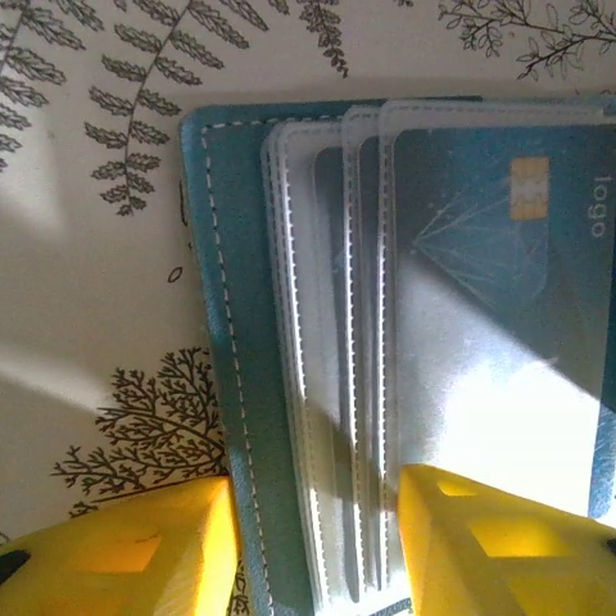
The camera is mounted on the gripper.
Which horizontal direction should the teal-blue plastic card located at (496, 284) be moved so that it is in the centre of the image, not off to one side?
Answer: left
Taking the teal-blue folding card holder located at (229, 322) as the fixed target, in which direction, right or left, must the teal-blue plastic card located at (496, 284) travel within the frame?
Answer: left
